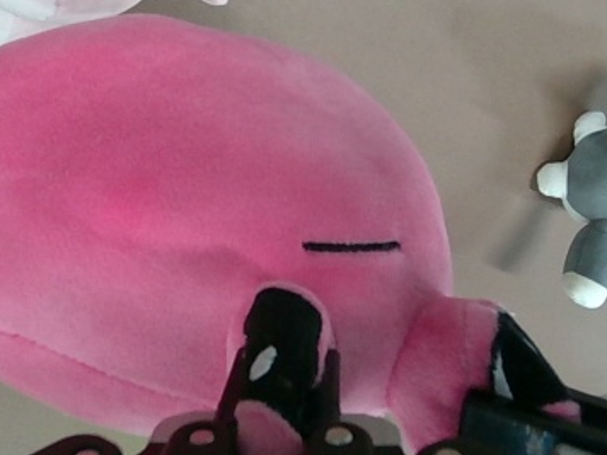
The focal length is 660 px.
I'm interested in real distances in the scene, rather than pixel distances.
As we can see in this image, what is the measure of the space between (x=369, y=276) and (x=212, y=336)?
0.044 m

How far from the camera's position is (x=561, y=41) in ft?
2.142

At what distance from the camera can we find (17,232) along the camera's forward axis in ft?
0.576

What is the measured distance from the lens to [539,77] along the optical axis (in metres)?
0.662

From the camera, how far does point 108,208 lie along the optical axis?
7.02 inches

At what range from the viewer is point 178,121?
184 millimetres

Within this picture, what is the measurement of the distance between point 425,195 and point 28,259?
0.109m

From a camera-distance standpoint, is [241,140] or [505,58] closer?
[241,140]

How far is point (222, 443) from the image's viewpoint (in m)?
0.121

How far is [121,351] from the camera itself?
172 mm

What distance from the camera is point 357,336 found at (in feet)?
0.582

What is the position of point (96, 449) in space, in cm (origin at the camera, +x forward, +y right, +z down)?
(11.9, -3.6, 3.8)

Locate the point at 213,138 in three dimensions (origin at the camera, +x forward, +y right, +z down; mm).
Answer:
(183, -25, -25)

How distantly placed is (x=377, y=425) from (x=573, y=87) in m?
0.641

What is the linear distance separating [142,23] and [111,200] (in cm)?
5.8

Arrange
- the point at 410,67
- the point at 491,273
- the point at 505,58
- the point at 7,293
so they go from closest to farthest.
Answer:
the point at 7,293, the point at 410,67, the point at 505,58, the point at 491,273

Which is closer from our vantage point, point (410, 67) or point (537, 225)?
point (410, 67)

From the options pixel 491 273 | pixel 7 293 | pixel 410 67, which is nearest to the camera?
pixel 7 293

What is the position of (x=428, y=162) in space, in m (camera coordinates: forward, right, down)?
(0.644, 0.123, -0.064)

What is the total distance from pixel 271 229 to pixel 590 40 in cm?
61.6

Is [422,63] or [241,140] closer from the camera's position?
[241,140]

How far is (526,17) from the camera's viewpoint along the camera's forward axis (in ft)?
2.025

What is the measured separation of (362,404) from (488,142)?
53.5 centimetres
